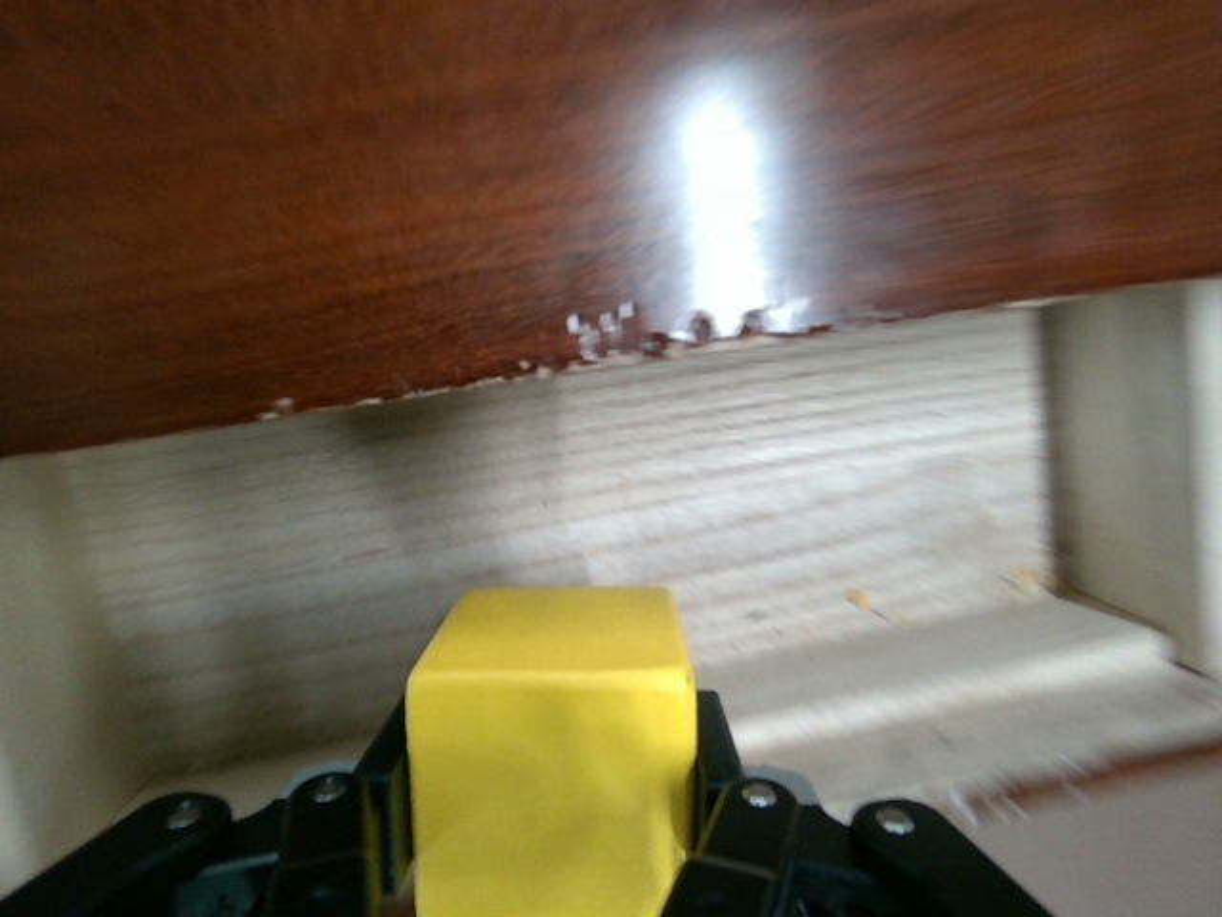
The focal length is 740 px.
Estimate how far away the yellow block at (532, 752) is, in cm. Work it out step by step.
Real size ≈ 5.0 cm
Opposite edges: (409, 752), (694, 752)
Apparent size = 694 - 409 = 285 px
Distance = focal length * real size / apparent size = 740 * 5.0 / 285 = 13.0 cm
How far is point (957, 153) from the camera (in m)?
0.144
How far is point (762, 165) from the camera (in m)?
0.140
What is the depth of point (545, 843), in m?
0.130
